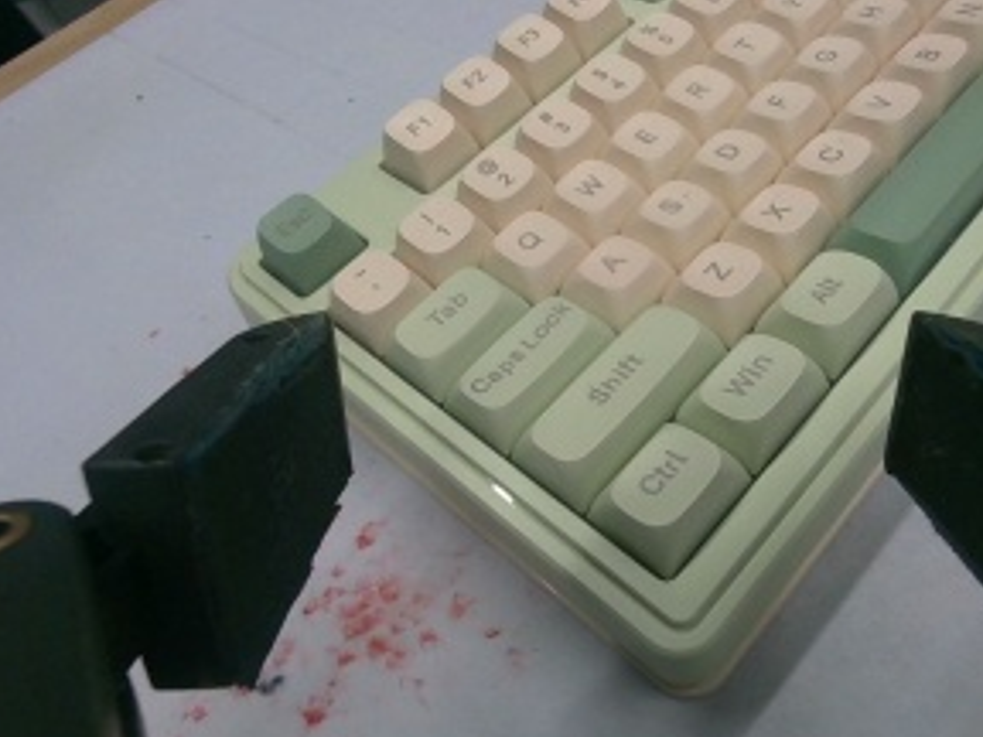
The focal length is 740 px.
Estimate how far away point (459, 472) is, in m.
0.136
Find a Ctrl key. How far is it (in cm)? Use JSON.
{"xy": [663, 503], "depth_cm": 11.7}
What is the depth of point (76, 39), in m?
0.371
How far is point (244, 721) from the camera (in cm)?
14.2
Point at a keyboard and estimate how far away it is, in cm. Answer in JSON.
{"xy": [633, 243], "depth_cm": 14.8}
